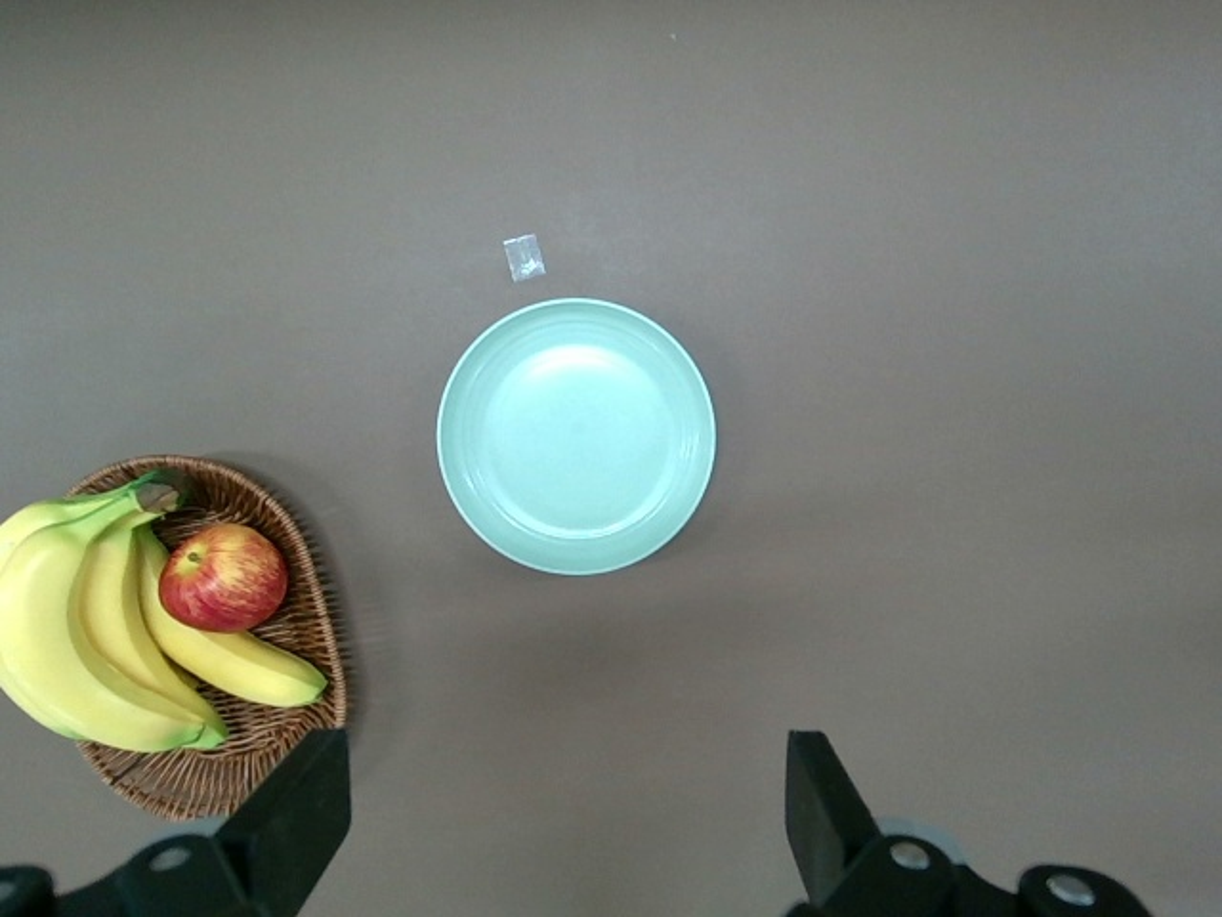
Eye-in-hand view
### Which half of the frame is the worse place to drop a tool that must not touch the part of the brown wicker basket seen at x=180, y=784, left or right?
left

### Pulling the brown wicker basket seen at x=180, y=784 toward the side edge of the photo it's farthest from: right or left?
right

